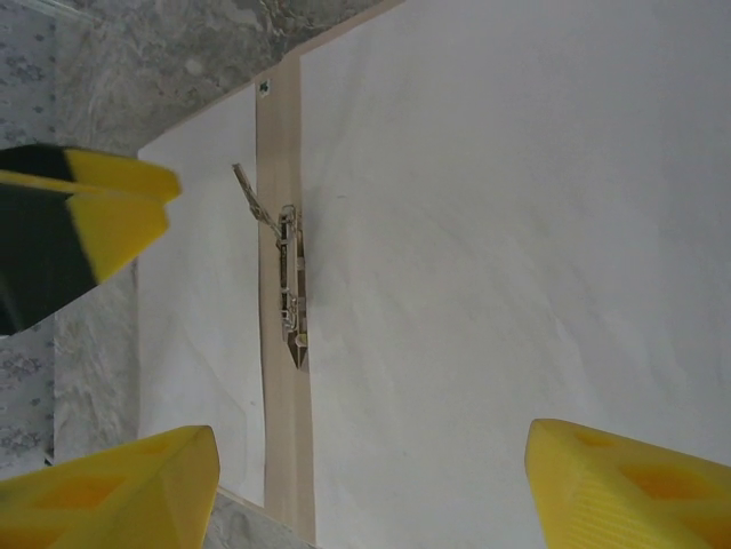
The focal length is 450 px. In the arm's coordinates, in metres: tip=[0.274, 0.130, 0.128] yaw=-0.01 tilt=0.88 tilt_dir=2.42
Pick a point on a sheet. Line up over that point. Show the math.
Sheet: at (516, 165)
Spot straight below the gripper: (562, 378)
Offset right in the picture ≈ -0.013 m
Offset up in the picture ≈ 0.090 m
Picture right, in the arm's axes = (cos(yaw), sin(yaw)) = (cos(-0.01), sin(-0.01)) = (1.000, -0.010)
Picture up, in the arm's axes = (-sin(yaw), cos(yaw)) = (0.010, 1.000)
Move = offset right × picture right + offset up × picture up = -0.013 × (1.000, -0.010) + 0.090 × (0.010, 1.000) = (-0.012, 0.090) m
Target = tip + move = (0.274, 0.130) + (-0.012, 0.090) = (0.262, 0.220) m
Distance to move = √((-0.012)² + 0.090²) = 0.091 m
Lined up already (within 0.02 m)? 0.091 ≥ 0.02, so no
